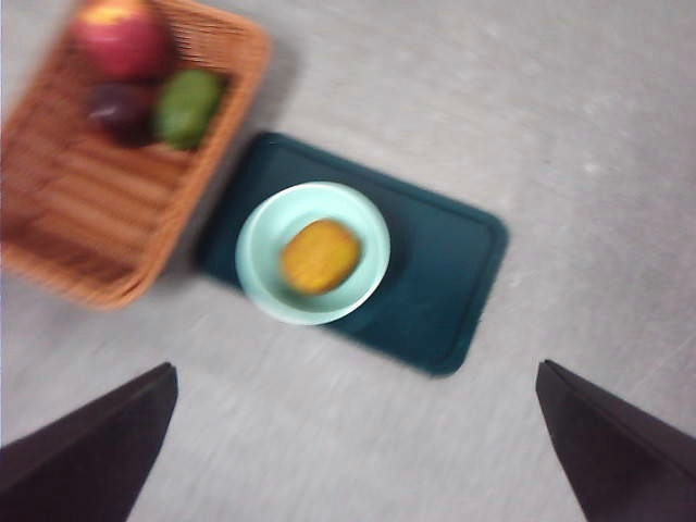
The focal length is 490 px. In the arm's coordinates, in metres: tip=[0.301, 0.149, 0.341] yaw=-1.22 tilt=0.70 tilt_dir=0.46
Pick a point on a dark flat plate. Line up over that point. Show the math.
Dark flat plate: at (446, 273)
Spot straight below the gripper: (388, 409)
Offset right in the image ≈ 0.056 m
Offset up in the image ≈ 0.120 m
Image right, in the arm's axes = (cos(yaw), sin(yaw)) = (cos(-1.22), sin(-1.22)) = (0.344, -0.939)
Image up, in the arm's axes = (-sin(yaw), cos(yaw)) = (0.939, 0.344)
Move = offset right × image right + offset up × image up = 0.056 × (0.344, -0.939) + 0.120 × (0.939, 0.344) = (0.132, -0.011) m
Goal = tip + move = (0.301, 0.149) + (0.132, -0.011) = (0.433, 0.138) m
Distance to move = √(0.132² + (-0.011)²) = 0.132 m
Lined up before moving (within 0.02 m)? 0.132 ≥ 0.02, so no
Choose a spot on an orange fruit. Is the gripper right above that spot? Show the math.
Orange fruit: at (321, 256)
Spot straight below the gripper: (388, 409)
Offset right in the image ≈ -0.053 m
Offset up in the image ≈ 0.122 m
Image right, in the arm's axes = (cos(yaw), sin(yaw)) = (cos(-1.22), sin(-1.22)) = (0.344, -0.939)
Image up, in the arm's axes = (-sin(yaw), cos(yaw)) = (0.939, 0.344)
Move = offset right × image right + offset up × image up = -0.053 × (0.344, -0.939) + 0.122 × (0.939, 0.344) = (0.096, 0.092) m
Goal = tip + move = (0.301, 0.149) + (0.096, 0.092) = (0.397, 0.241) m
Distance to move = √(0.096² + 0.092²) = 0.133 m
Lined up (within 0.02 m)? 0.133 ≥ 0.02, so no
